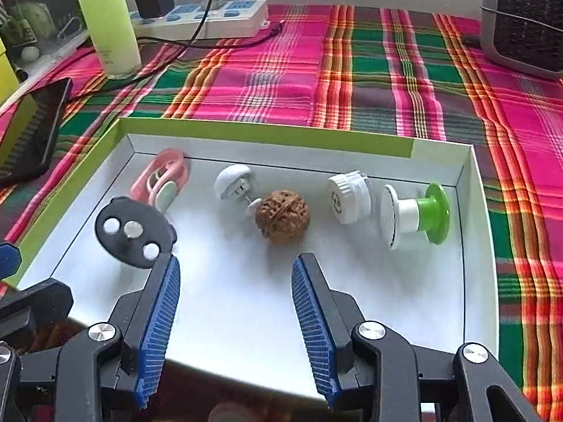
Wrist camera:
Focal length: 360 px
Q1. In camera-relative terms, what left/right, up/down and forward/back movement carries the tray at 236,328 to the position of the pink clip at 169,169? Measure in cm.
A1. Left by 4.3 centimetres, up by 7.9 centimetres, forward by 6.4 centimetres

Q2. Is the measured width of the walnut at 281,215 above 1 centimetre? (yes/no)
A2. Yes

Q3. For a robot that picked up the pink clip, which way would it carry it to reach the walnut, left or right in the frame?
A3. Right

Q4. Which is it in the photo: is the tray at 236,328 up or down from the walnut?
A4. Down

